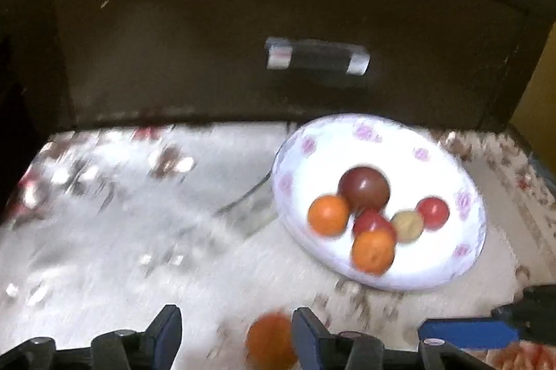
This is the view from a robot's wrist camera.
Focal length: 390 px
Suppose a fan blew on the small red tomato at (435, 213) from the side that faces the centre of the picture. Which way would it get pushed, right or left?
Right.
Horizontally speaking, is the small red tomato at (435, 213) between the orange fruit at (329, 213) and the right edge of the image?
Yes.
